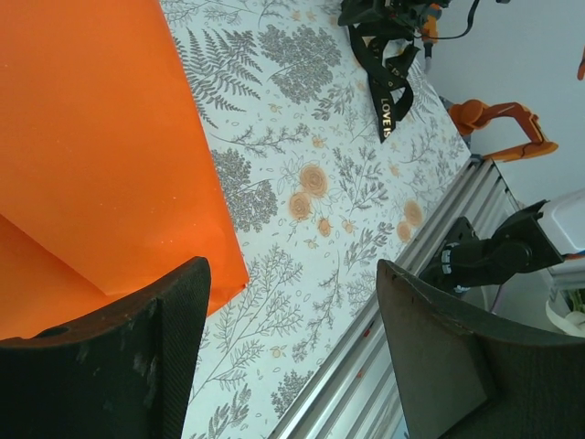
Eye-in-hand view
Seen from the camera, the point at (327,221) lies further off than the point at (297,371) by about 2.8 inches.
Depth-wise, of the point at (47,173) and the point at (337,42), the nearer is the point at (47,173).
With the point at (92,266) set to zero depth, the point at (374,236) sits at 8.6 inches.
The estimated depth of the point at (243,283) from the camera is 12.2 inches.
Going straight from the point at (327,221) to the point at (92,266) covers 9.9 inches.
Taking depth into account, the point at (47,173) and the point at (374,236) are 13.7 inches apart.
